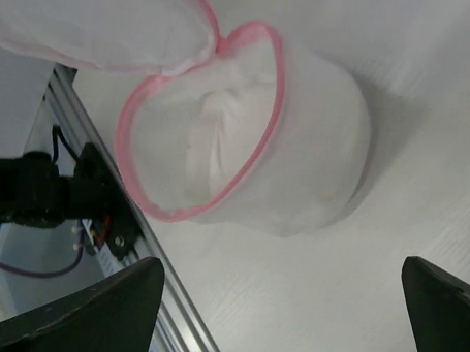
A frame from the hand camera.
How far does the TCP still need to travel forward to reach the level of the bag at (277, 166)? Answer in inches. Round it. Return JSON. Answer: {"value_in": 4}
